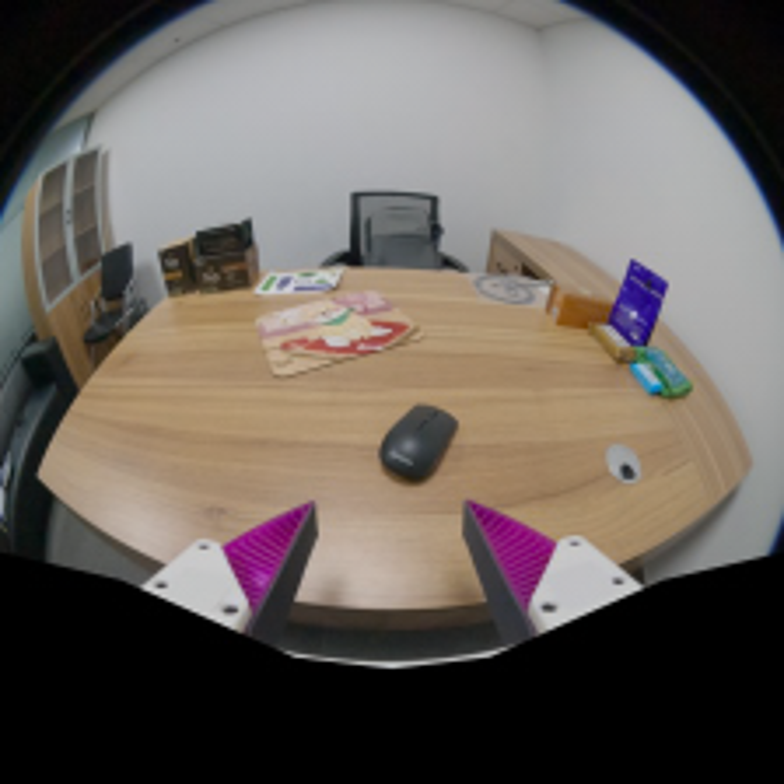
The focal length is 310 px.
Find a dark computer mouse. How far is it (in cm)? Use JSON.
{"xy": [414, 446], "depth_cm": 30.6}
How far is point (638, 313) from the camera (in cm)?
51.5
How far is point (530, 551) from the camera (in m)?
0.100
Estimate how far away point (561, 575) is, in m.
0.076
